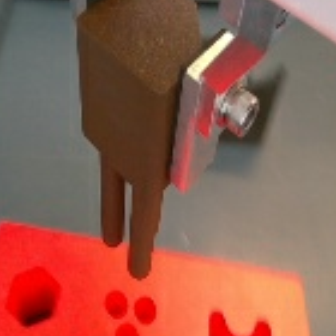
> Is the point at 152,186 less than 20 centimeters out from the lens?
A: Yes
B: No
A
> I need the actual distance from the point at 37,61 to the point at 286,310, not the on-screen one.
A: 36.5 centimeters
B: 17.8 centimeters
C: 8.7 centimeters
A
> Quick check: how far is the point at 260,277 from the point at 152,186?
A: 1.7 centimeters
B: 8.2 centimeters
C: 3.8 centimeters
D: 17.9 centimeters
D
